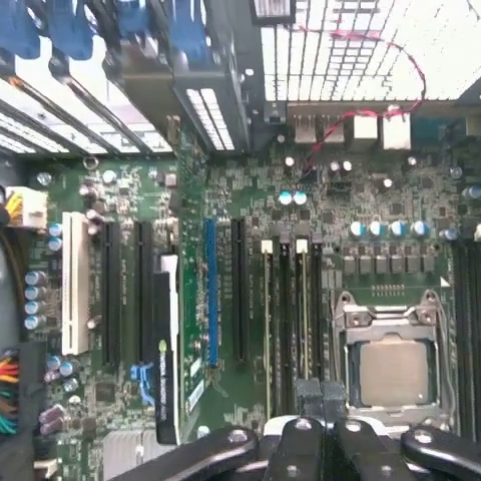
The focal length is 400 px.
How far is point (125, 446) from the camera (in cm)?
23.9
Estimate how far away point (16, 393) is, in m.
0.226
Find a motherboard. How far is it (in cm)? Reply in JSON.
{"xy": [197, 283], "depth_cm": 21.5}
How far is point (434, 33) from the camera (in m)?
0.165
